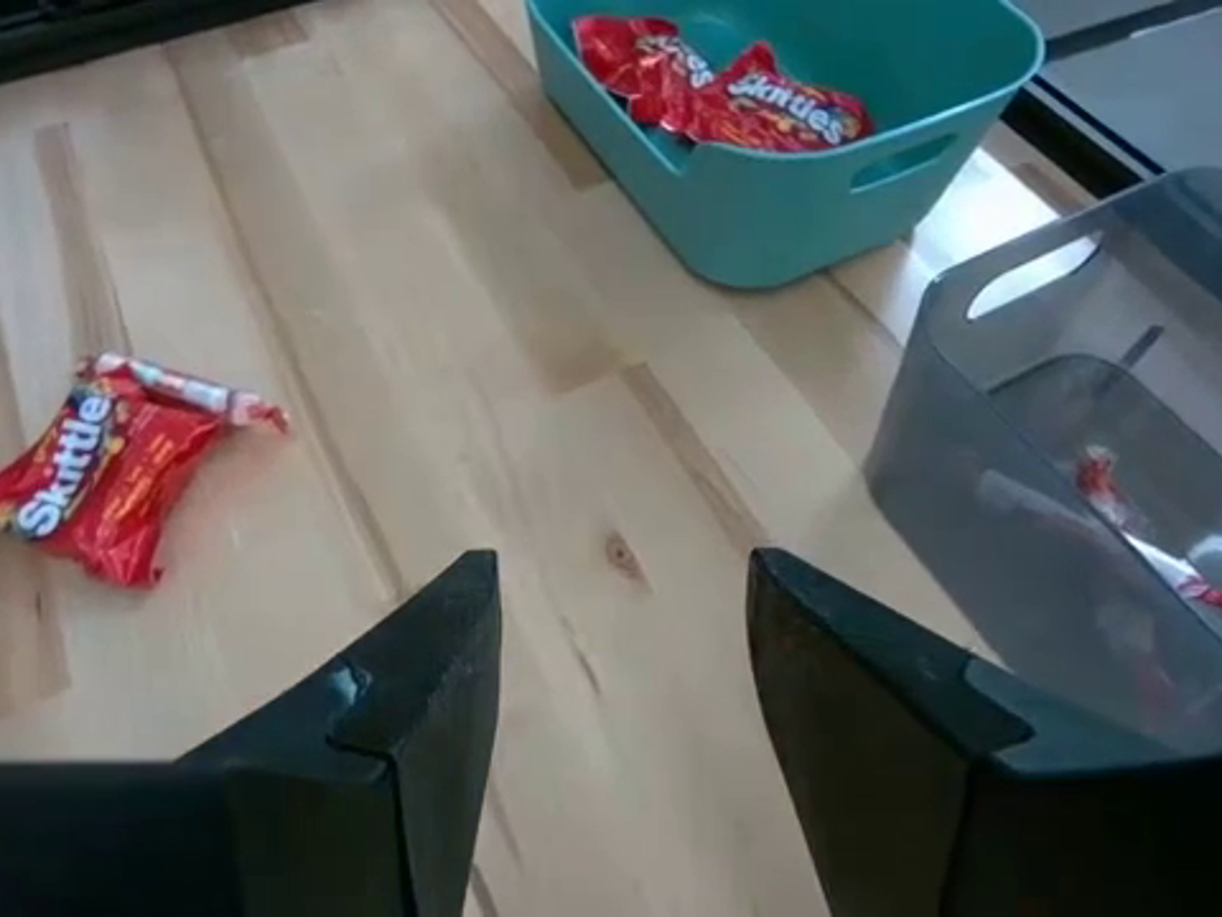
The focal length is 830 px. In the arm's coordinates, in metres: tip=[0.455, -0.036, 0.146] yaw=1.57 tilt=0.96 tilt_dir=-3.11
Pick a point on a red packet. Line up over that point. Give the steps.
Red packet: at (770, 113)
Going straight down, the gripper lands at: (624, 825)
Error right in the picture ~ 0.074 m
Error up in the picture ~ 0.284 m
Picture right, in the arm's axes = (cos(yaw), sin(yaw)) = (cos(1.57), sin(1.57)) = (0.001, 1.000)
Picture up, in the arm's axes = (-sin(yaw), cos(yaw)) = (-1.000, 0.001)
Move = error right * picture right + error up * picture up = 0.074 * (0.001, 1.000) + 0.284 * (-1.000, 0.001) = (-0.284, 0.074) m
Target = tip + move = (0.455, -0.036) + (-0.284, 0.074) = (0.171, 0.038) m
Distance to move = sqrt((-0.284)**2 + 0.074**2) = 0.293 m
Lined up before moving (within 0.02 m)? 0.293 >= 0.02, so no
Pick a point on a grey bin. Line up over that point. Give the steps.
Grey bin: at (1157, 357)
Going straight down, the gripper lands at: (624, 825)
Error right in the picture ~ 0.205 m
Error up in the picture ~ 0.159 m
Picture right, in the arm's axes = (cos(yaw), sin(yaw)) = (cos(1.57), sin(1.57)) = (0.001, 1.000)
Picture up, in the arm's axes = (-sin(yaw), cos(yaw)) = (-1.000, 0.001)
Move = error right * picture right + error up * picture up = 0.205 * (0.001, 1.000) + 0.159 * (-1.000, 0.001) = (-0.159, 0.205) m
Target = tip + move = (0.455, -0.036) + (-0.159, 0.205) = (0.296, 0.169) m
Distance to move = sqrt((-0.159)**2 + 0.205**2) = 0.259 m
Lined up before moving (within 0.02 m)? 0.259 >= 0.02, so no
